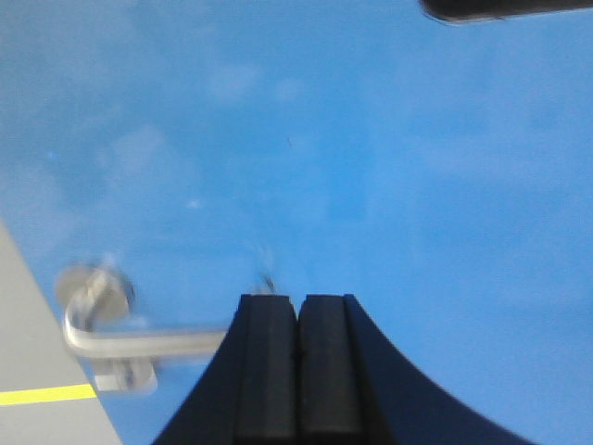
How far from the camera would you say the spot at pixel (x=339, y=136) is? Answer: 28.3 centimeters
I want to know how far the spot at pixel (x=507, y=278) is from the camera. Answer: 33.7 centimeters
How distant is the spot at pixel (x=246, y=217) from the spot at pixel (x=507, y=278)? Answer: 19.5 centimeters
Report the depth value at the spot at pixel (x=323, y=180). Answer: 29.9 centimeters
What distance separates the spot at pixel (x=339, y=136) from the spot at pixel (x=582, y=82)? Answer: 13.9 centimeters
